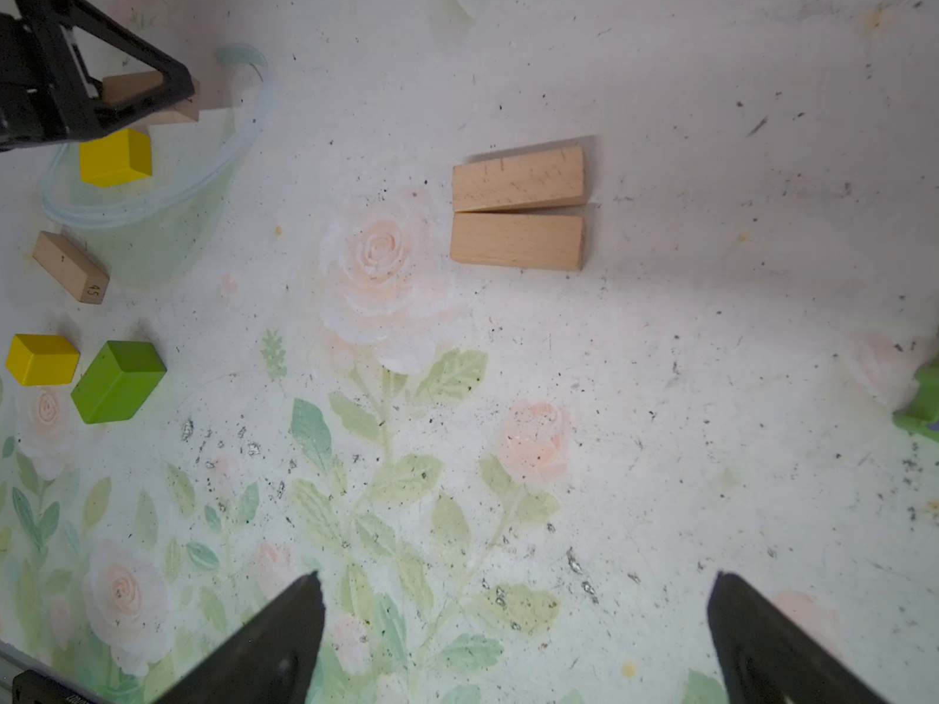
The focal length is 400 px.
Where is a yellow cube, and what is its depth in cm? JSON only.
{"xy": [112, 156], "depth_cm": 31.1}
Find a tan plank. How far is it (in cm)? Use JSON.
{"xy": [530, 181], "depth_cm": 21.3}
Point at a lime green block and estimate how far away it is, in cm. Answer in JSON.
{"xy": [124, 373], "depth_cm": 29.5}
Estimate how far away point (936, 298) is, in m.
0.176
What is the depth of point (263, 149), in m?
0.286
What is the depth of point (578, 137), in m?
0.219
